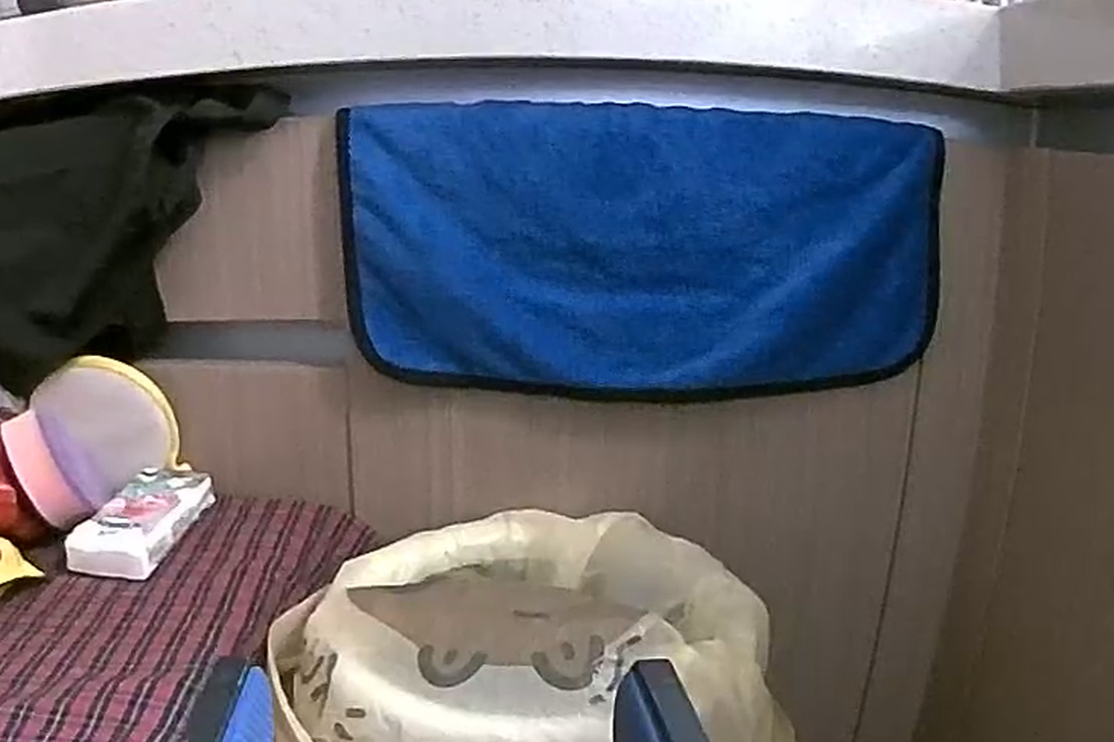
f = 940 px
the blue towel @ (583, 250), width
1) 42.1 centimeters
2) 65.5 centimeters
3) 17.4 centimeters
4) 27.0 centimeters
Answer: 3) 17.4 centimeters
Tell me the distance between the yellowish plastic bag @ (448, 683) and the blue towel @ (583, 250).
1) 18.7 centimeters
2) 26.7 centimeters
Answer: 2) 26.7 centimeters
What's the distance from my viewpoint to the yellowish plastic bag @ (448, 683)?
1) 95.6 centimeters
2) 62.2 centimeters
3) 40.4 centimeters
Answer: 3) 40.4 centimeters
